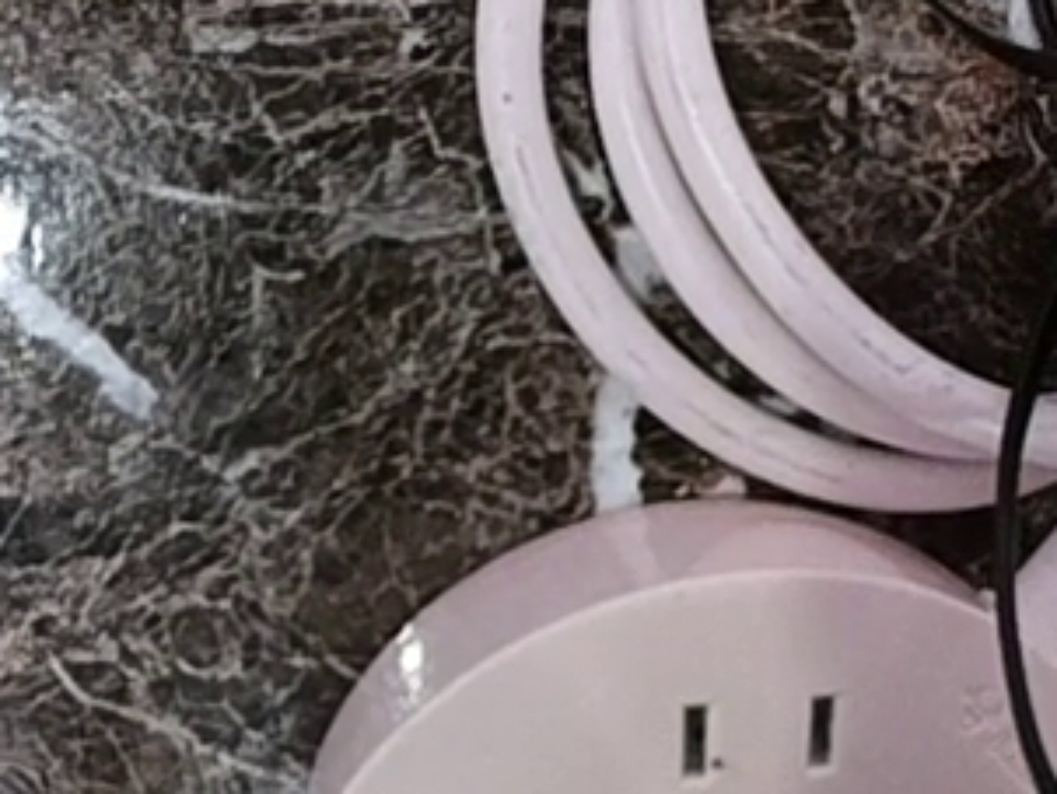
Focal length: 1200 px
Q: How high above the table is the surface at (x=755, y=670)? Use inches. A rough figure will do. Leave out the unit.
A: 1
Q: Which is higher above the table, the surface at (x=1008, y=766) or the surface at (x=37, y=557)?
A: surface at (x=1008, y=766)
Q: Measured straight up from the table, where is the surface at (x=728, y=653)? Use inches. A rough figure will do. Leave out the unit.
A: 1
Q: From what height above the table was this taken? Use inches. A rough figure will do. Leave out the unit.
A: 5
